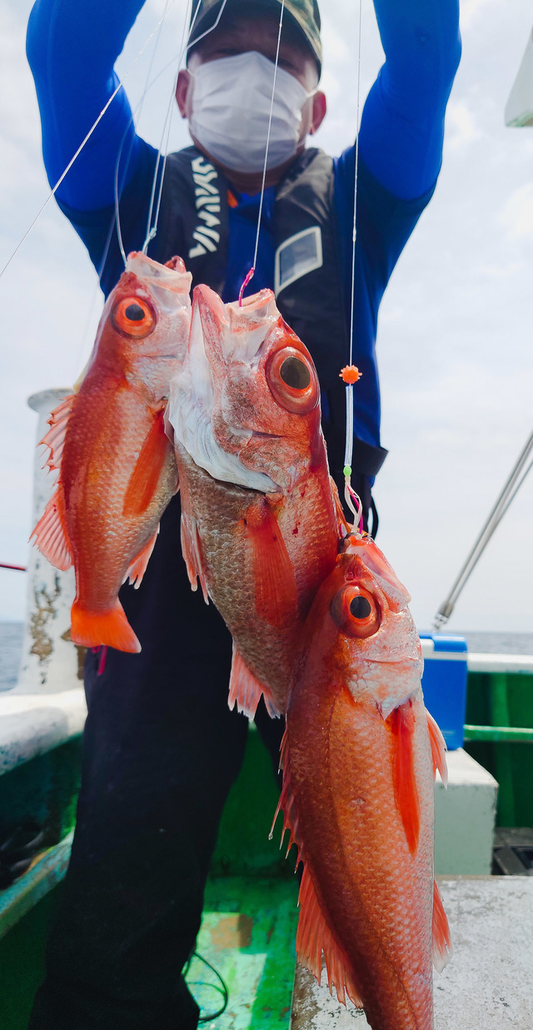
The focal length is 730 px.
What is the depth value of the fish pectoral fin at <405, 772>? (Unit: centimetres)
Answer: Around 56.4 cm.
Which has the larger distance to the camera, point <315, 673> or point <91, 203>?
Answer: Point <91, 203>.
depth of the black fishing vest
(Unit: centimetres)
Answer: Around 91.6 cm.
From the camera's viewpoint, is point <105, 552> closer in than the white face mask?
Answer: Yep.
